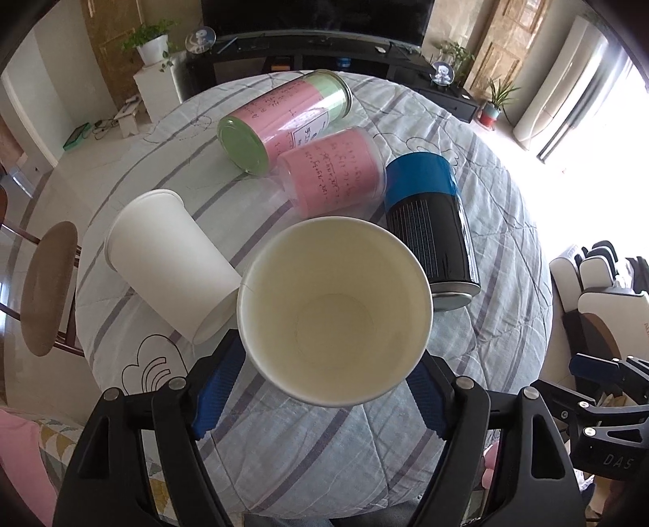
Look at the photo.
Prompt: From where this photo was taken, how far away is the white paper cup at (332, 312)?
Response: approximately 117 millimeters

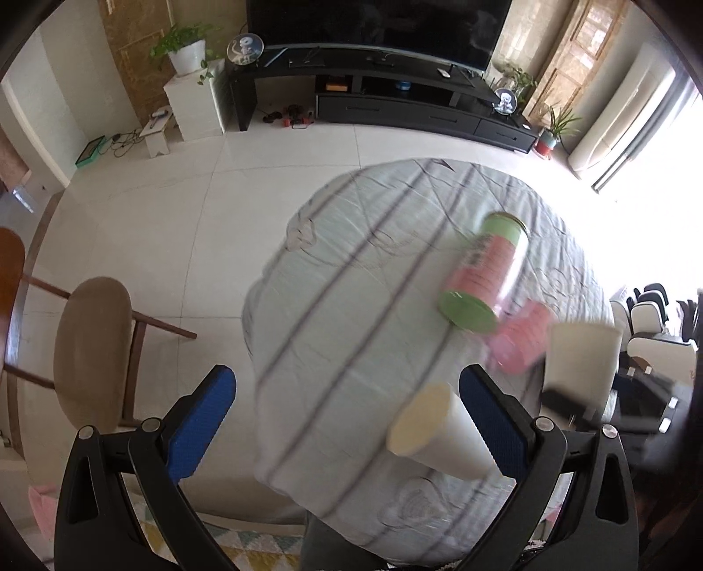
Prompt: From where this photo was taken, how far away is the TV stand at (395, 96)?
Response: approximately 1239 millimeters

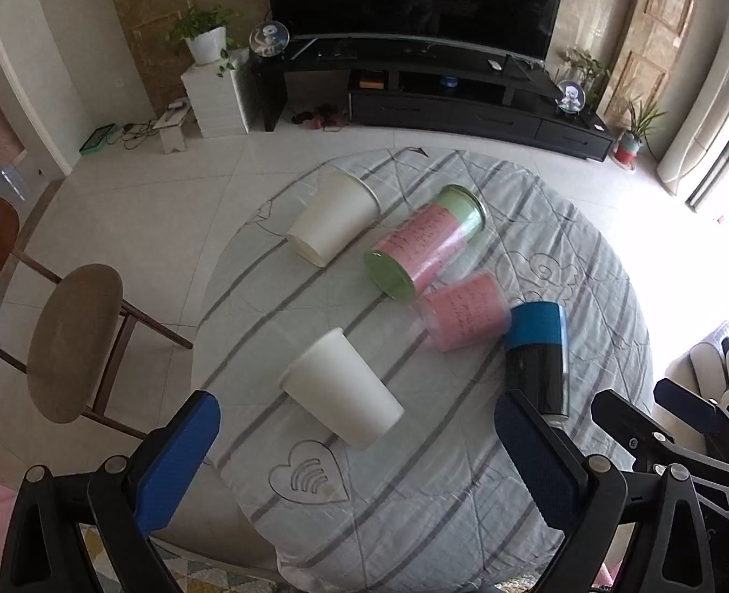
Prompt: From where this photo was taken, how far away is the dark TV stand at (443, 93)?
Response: approximately 1417 millimeters

